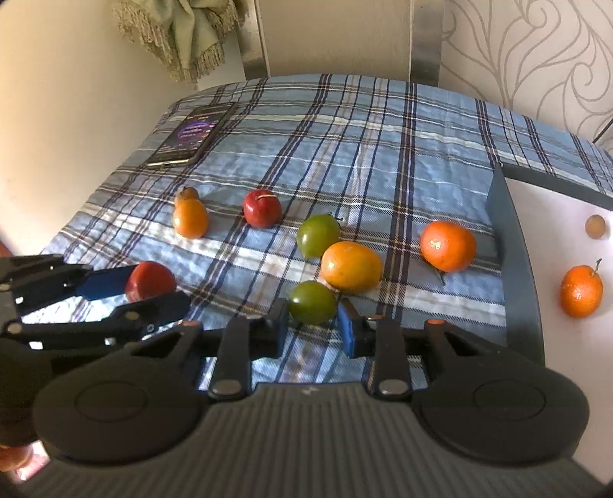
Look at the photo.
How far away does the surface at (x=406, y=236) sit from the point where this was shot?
209 mm
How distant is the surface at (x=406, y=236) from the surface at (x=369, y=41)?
398 mm
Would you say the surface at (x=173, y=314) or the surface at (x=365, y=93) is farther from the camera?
the surface at (x=365, y=93)
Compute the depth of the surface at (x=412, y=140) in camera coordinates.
300 mm
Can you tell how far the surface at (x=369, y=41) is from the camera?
410 mm
